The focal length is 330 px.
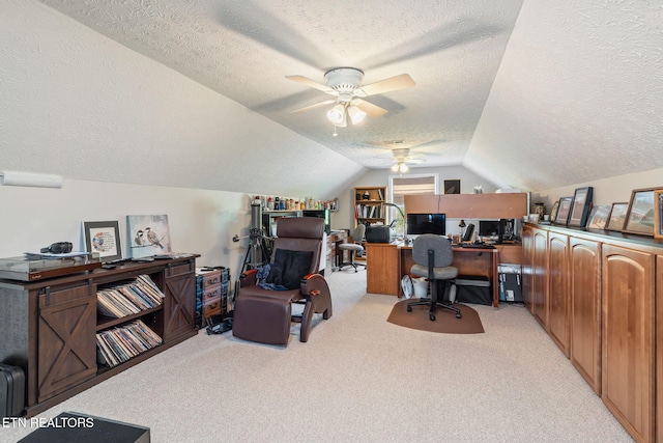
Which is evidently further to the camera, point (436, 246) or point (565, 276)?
point (436, 246)

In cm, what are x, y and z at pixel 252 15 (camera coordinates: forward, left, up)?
(186, 45, 116)

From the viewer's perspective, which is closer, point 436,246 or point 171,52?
point 171,52

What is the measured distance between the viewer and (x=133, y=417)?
80.7 inches

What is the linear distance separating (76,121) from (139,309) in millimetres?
1561

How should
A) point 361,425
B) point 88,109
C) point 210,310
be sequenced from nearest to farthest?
point 361,425, point 88,109, point 210,310

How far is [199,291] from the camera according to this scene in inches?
139

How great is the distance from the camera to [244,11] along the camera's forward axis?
6.01 feet

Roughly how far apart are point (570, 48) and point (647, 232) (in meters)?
1.24

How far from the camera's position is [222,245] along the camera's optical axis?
4.49m

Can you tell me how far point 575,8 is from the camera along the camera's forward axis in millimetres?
1465

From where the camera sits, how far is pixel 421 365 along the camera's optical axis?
8.89 ft

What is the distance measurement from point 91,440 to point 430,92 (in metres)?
3.22

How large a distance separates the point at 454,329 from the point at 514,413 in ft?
4.78

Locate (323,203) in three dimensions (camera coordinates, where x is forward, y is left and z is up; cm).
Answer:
(750, 18, 40)

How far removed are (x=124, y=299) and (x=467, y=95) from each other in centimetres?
355

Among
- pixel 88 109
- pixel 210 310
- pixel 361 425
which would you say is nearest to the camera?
pixel 361 425

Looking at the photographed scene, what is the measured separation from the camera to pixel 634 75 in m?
1.58

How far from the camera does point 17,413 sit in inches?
78.7

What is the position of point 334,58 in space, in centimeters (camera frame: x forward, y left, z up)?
(239, -2, 117)

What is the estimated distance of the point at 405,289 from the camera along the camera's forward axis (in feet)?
15.6

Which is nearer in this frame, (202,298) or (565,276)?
(565,276)

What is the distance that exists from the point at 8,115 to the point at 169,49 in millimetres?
1071
